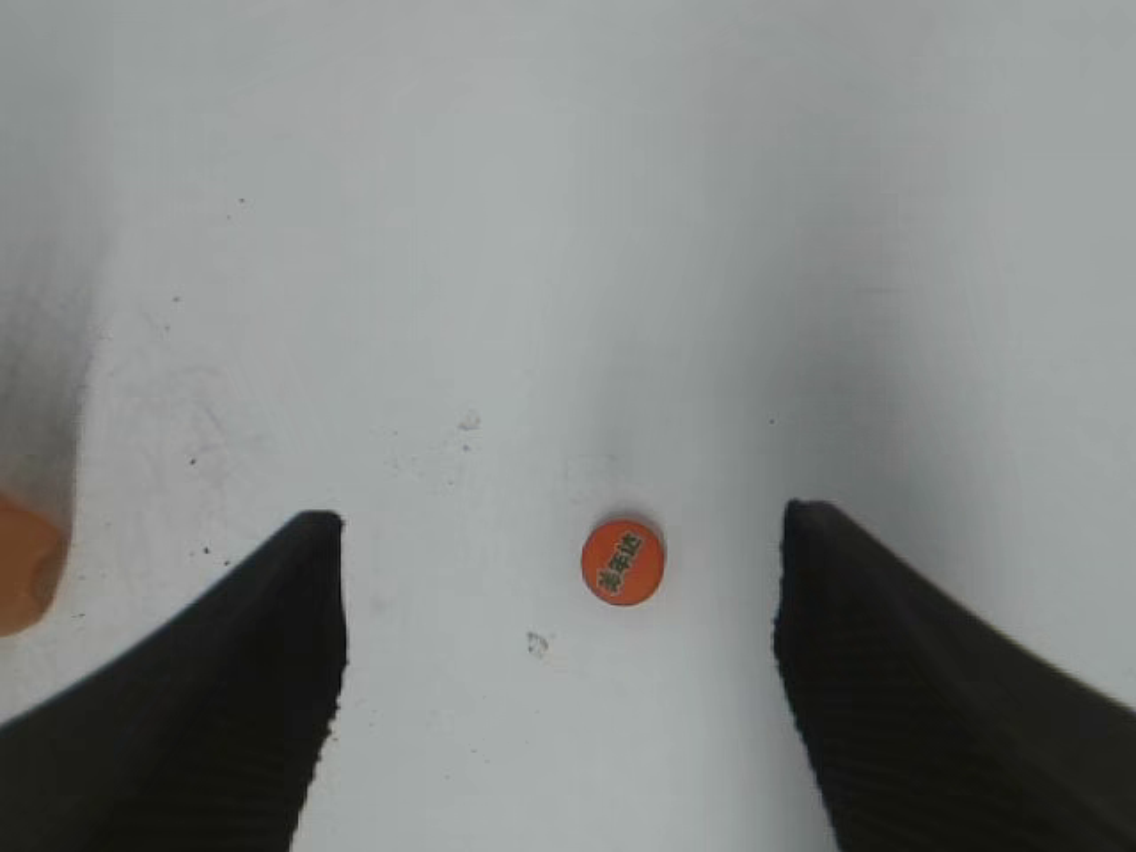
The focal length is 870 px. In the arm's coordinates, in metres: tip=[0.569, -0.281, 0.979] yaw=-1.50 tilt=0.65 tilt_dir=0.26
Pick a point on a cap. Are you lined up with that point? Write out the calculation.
Cap: at (620, 558)
Where the gripper would land, going straight down: (630, 575)
Error right in the picture ~ -0.004 m
Error up in the picture ~ 0.006 m
Picture right, in the arm's axes = (cos(yaw), sin(yaw)) = (cos(-1.50), sin(-1.50)) = (0.071, -0.997)
Picture up, in the arm's axes = (-sin(yaw), cos(yaw)) = (0.997, 0.071)
Move = error right * picture right + error up * picture up = -0.004 * (0.071, -0.997) + 0.006 * (0.997, 0.071) = (0.006, 0.004) m
New position = tip + move = (0.569, -0.281) + (0.006, 0.004) = (0.575, -0.277) m
Distance to move = sqrt(0.006**2 + 0.004**2) = 0.007 m
Lined up (within 0.02 m)? 0.007 < 0.02, so yes
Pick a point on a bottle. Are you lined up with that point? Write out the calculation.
Bottle: at (27, 565)
Where the gripper would land, going straight down: (630, 575)
Error right in the picture ~ -0.221 m
Error up in the picture ~ 0.008 m
Picture right, in the arm's axes = (cos(yaw), sin(yaw)) = (cos(-1.50), sin(-1.50)) = (0.071, -0.997)
Picture up, in the arm's axes = (-sin(yaw), cos(yaw)) = (0.997, 0.071)
Move = error right * picture right + error up * picture up = -0.221 * (0.071, -0.997) + 0.008 * (0.997, 0.071) = (-0.008, 0.221) m
New position = tip + move = (0.569, -0.281) + (-0.008, 0.221) = (0.561, -0.060) m
Distance to move = sqrt((-0.008)**2 + 0.221**2) = 0.221 m
Lined up (within 0.02 m)? 0.221 >= 0.02, so no
